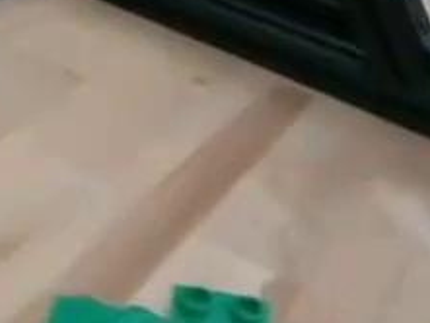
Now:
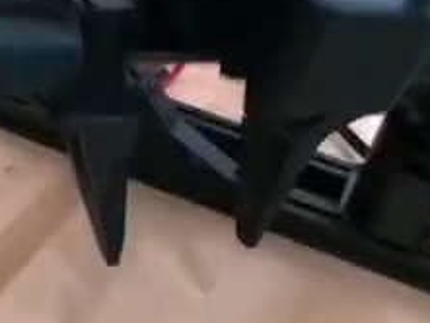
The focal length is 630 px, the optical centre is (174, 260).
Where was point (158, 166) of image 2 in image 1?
[393, 88]
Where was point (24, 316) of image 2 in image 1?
[229, 258]
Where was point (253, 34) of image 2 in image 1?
moved
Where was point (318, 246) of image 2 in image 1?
out of view
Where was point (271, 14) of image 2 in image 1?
moved
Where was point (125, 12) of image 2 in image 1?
moved
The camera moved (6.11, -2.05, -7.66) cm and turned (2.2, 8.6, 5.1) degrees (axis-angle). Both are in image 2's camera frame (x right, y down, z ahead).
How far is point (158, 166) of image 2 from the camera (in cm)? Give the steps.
Match in image 1: (393, 88)
Lens distortion: small
With the camera's turn undone = (393, 88) rotated by (-2.2, -8.6, -5.1) degrees = (276, 106)
Shift in x = 276 − 158 = 118 px
Pixels from centre = 276 − 174 = 102 px
Depth = (focal length × move right − pixels from centre × move ahead) ÷ shift = (630 × 6.11 − 102 × (-7.66)) ÷ 118 = (3849.3 − (-781.32)) ÷ 118 = 4630.62 ÷ 118 = 39.2 cm
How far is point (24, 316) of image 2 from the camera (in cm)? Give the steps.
Match in image 1: (229, 258)
Lens distortion: small
With the camera's turn undone = (229, 258) rotated by (-2.2, -8.6, -5.1) degrees = (135, 282)
Shift in x = 135 − 24 = 111 px
Pixels from centre = 135 − 174 = -39 px
Depth = (focal length × move right − pixels from centre × move ahead) ÷ shift = (630 × 6.11 − (-39) × (-7.66)) ÷ 111 = (3849.3 − 298.74) ÷ 111 = 3550.56 ÷ 111 = 32.0 cm
